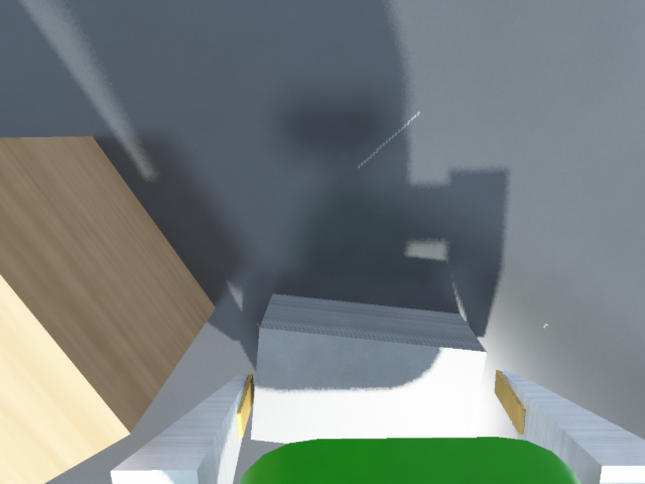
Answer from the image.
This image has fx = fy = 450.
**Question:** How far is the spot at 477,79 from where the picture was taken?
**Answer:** That's 4.9 in.

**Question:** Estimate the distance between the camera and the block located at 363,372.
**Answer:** About 4.7 in from the camera.

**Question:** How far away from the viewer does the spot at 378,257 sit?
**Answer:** Somewhere near 5.4 in.

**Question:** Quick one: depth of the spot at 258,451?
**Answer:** The spot at 258,451 sits about 6.1 in away.

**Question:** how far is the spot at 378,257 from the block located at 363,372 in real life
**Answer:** Roughly 1.4 in.

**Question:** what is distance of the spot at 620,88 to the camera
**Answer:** 4.9 in or so.

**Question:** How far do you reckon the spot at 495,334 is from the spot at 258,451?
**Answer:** roughly 3.5 in

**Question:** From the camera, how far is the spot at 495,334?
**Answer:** Roughly 5.6 in from the viewpoint.

